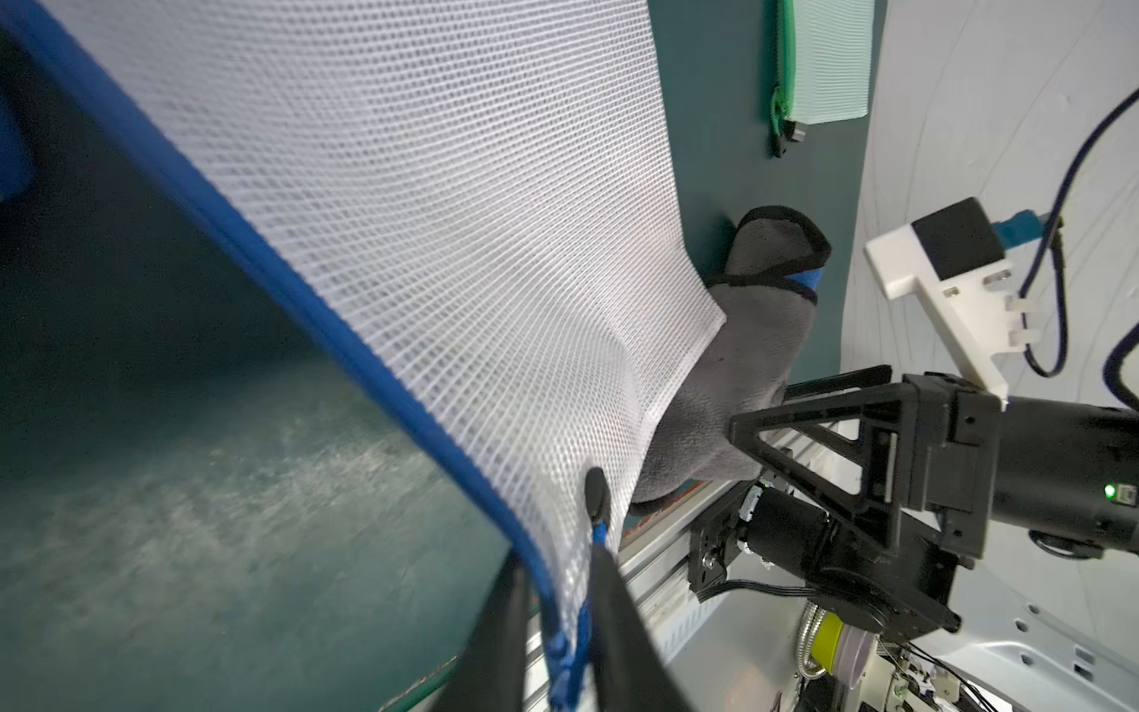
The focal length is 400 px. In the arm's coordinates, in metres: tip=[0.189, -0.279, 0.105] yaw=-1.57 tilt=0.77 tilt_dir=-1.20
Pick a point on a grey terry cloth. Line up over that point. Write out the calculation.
Grey terry cloth: at (737, 379)
Where the gripper would land: (413, 443)
Error right in the picture ≈ 0.170 m
Error up in the picture ≈ 0.004 m
Picture right, in the arm's axes = (cos(yaw), sin(yaw)) = (cos(-1.57), sin(-1.57)) = (0.001, -1.000)
Picture up, in the arm's axes = (-sin(yaw), cos(yaw)) = (1.000, 0.001)
Move = error right × picture right + error up × picture up = 0.170 × (0.001, -1.000) + 0.004 × (1.000, 0.001) = (0.004, -0.170) m
New position = tip + move = (0.189, -0.279) + (0.004, -0.170) = (0.193, -0.449) m
Distance to move = √(0.004² + (-0.170)²) = 0.170 m
Lined up before moving (within 0.02 m)? 0.170 ≥ 0.02, so no
